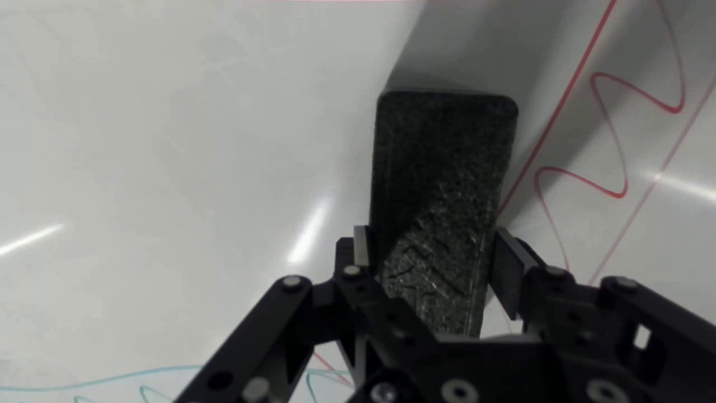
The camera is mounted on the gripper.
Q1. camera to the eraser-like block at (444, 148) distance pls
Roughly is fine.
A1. ~143mm

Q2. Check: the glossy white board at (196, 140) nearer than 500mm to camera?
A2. Yep

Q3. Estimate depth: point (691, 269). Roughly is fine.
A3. ~183mm

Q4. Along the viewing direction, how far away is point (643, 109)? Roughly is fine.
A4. ~165mm

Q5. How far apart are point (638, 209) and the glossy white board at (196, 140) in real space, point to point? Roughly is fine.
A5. ~211mm

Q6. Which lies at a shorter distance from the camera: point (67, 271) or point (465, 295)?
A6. Point (465, 295)

